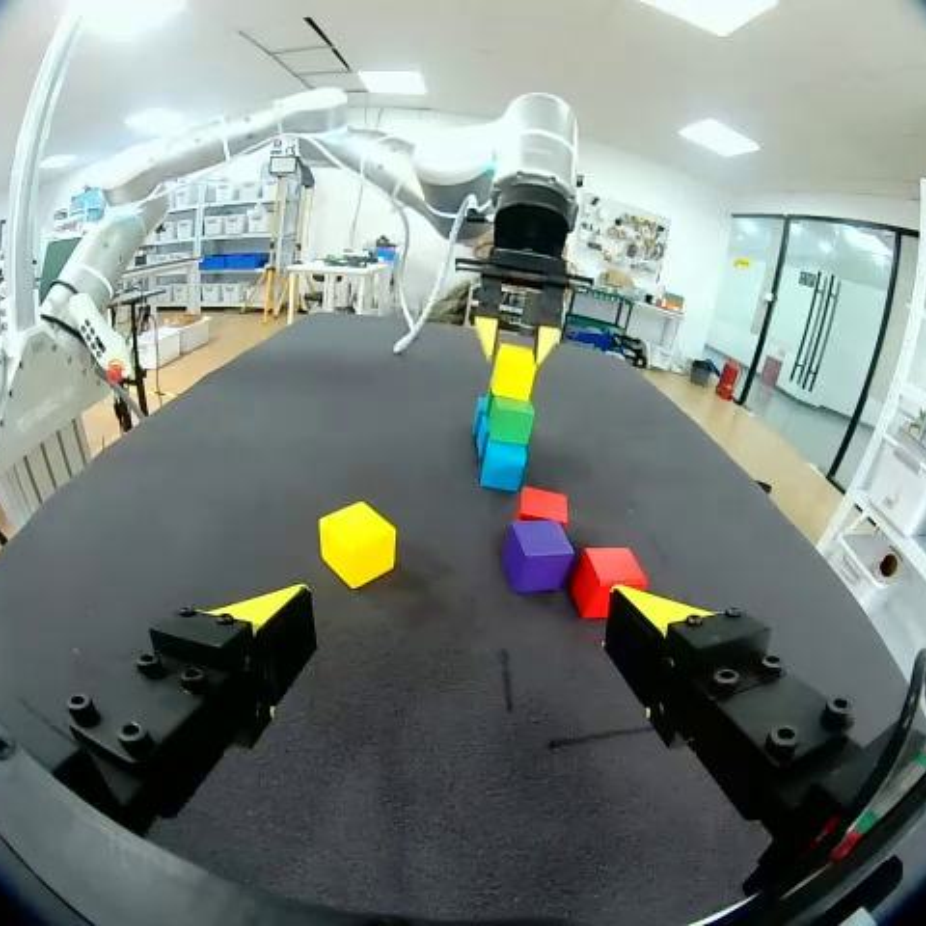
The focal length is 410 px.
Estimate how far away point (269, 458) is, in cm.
29.8
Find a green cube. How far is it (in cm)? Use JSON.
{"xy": [512, 415], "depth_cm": 30.8}
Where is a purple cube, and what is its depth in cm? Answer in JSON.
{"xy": [537, 554], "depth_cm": 21.0}
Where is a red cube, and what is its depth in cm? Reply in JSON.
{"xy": [606, 568], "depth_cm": 20.8}
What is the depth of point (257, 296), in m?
4.05
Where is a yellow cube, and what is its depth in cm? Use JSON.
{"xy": [357, 539], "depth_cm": 19.6}
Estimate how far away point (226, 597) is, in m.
0.18
